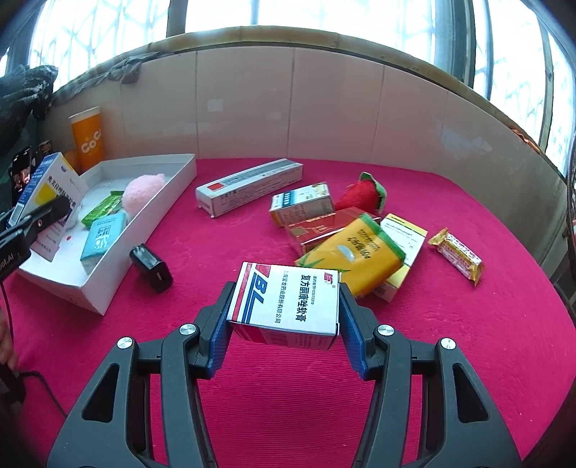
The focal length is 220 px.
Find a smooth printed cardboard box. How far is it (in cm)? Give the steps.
Pixel: (288, 299)
Edge pixels: (230, 301), (339, 311)
Apparent size = √((339 - 230)² + (311 - 301)²) = 109 px
True size ≈ 4.8 cm
Depth = focal length · true size / apparent size = 220 · 4.8 / 109 = 9.7 cm
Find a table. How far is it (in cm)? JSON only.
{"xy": [288, 396], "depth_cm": 11.4}
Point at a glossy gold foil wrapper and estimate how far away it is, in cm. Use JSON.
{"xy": [457, 256], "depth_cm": 20.3}
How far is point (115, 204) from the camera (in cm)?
25.7
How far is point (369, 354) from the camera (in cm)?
6.8
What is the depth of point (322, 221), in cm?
21.6
